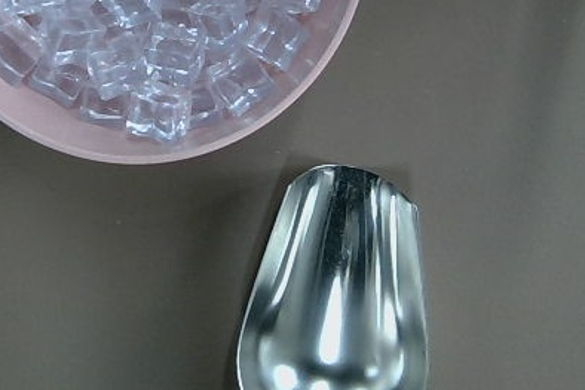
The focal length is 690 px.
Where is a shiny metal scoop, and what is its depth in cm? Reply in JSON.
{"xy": [331, 346], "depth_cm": 36.3}
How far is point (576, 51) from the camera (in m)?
0.376
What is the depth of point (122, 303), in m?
0.394
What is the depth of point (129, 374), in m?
0.395
